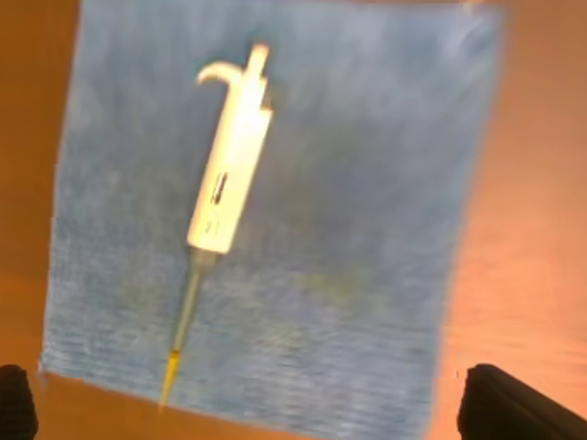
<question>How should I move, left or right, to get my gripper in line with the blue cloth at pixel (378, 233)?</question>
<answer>right</answer>
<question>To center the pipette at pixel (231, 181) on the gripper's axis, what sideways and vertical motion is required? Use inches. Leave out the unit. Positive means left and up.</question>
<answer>[+0.7, -3.2]</answer>
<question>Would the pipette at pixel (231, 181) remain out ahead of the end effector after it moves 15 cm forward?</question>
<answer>yes</answer>
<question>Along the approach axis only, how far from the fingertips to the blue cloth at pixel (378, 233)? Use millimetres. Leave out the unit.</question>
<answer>258</answer>
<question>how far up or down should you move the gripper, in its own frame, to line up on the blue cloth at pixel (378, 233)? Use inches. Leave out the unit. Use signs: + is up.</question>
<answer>-4.4</answer>
